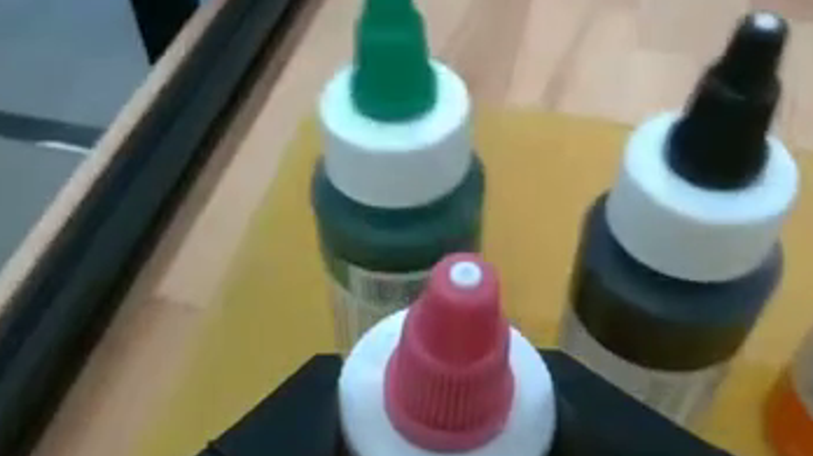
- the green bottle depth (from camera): 5.3 in
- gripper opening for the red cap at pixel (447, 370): 0.5 in
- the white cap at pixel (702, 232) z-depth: 4.7 in
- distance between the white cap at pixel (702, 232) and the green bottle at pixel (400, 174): 2.0 in
